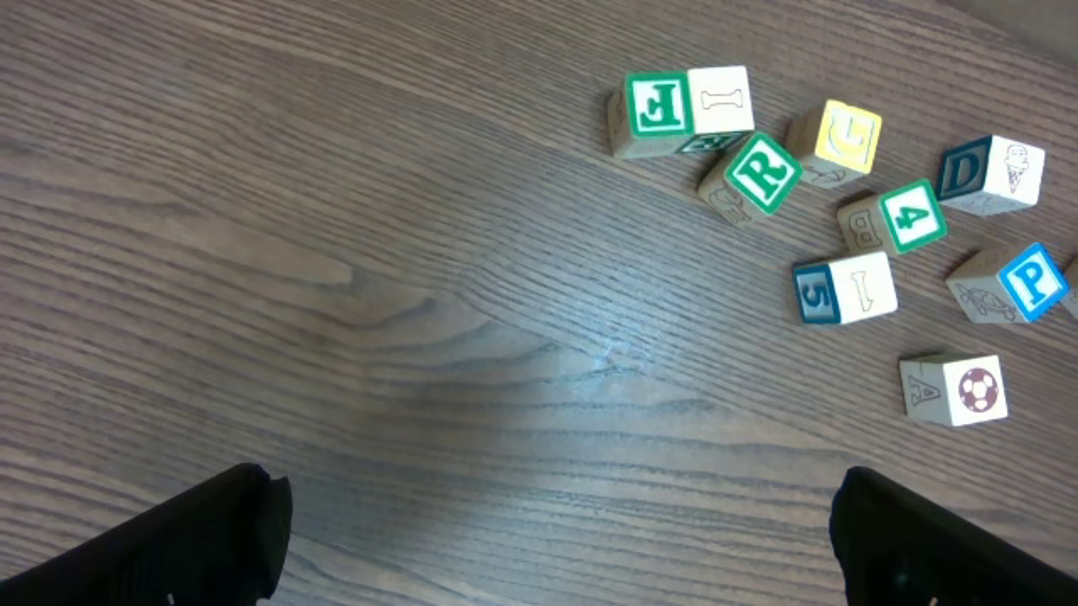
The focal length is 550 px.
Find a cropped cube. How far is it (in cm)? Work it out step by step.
Position in the image: (989, 169)
Edges: (983, 214), (997, 137)
Size in the image = √((997 − 983)² + (214 − 137)²) = 78 px
True size ≈ 4.0 cm
Depth = focal length × true size / size in the image = 550 × 4.0 / 78 = 28.2 cm
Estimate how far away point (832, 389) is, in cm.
28.4
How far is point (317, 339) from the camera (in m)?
0.25
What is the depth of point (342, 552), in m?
0.25
